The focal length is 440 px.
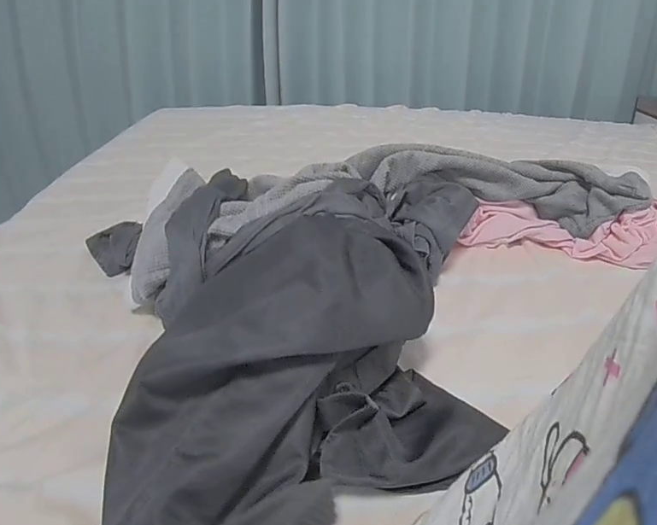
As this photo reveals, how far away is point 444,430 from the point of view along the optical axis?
24.2cm

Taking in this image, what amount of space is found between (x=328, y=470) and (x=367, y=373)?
0.209 ft

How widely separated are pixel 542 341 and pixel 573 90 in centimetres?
133.8

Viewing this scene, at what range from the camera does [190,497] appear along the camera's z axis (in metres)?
0.206

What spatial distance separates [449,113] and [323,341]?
3.241ft

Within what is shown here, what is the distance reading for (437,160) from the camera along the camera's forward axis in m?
0.459

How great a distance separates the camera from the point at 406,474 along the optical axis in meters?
0.226

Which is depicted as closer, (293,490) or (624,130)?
(293,490)

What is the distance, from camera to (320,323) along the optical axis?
0.244 meters

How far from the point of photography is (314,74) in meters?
1.338

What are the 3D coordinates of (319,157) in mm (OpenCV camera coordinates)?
(-21, -179, 776)

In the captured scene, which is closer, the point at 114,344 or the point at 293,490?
the point at 293,490

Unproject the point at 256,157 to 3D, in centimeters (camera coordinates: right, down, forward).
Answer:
(-12.8, -17.7, 78.4)

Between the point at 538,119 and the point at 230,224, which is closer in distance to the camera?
the point at 230,224

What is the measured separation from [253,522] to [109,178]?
2.265 feet

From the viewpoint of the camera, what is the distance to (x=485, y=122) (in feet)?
3.292

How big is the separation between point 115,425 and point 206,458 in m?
0.060

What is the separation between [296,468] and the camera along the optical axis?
8.90 inches

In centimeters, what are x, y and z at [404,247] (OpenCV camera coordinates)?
(5.2, -1.1, 31.2)

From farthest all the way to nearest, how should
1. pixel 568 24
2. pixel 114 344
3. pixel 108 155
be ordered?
pixel 568 24 → pixel 108 155 → pixel 114 344

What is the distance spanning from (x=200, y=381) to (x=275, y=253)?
8.6 cm

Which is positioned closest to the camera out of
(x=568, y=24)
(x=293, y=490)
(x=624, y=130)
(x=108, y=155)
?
(x=293, y=490)

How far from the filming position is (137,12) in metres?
1.256
